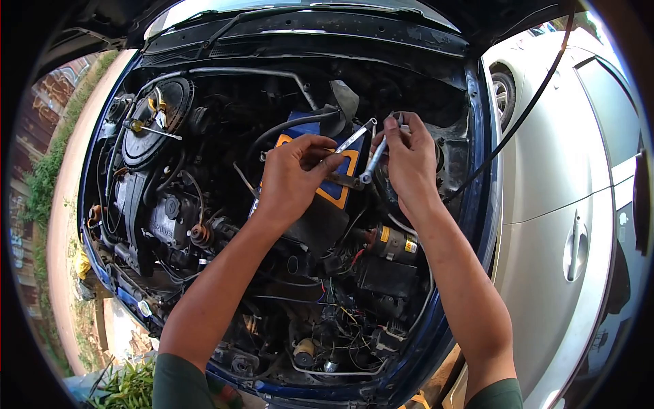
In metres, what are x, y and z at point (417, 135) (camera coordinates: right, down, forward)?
(0.118, -0.091, 0.254)

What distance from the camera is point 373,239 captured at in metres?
0.380

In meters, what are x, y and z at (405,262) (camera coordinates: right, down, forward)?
(0.146, 0.113, 0.375)

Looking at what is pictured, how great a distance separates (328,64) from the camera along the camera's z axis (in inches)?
16.22

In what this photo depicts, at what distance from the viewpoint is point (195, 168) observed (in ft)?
1.424

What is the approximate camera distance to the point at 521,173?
736 mm

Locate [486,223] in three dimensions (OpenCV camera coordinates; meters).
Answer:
(0.302, 0.039, 0.320)

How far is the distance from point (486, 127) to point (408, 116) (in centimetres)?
25.5

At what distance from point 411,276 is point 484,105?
434mm

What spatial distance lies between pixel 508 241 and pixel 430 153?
973mm

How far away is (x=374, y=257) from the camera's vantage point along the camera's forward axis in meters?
0.382

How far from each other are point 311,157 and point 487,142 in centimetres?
37.2

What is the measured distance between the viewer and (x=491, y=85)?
1.253ft

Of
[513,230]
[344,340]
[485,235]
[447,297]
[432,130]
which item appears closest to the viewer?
[447,297]

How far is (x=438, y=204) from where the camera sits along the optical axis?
0.721 ft

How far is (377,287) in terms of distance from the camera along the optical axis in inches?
14.65

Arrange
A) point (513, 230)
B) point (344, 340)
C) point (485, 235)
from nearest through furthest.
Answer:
point (485, 235)
point (344, 340)
point (513, 230)

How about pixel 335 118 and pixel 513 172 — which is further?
pixel 513 172

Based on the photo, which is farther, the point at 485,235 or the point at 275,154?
the point at 485,235

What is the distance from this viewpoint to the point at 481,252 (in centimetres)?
31.2

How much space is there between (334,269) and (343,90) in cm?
32.8

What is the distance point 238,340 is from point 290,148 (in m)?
0.448

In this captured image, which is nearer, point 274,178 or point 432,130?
point 274,178
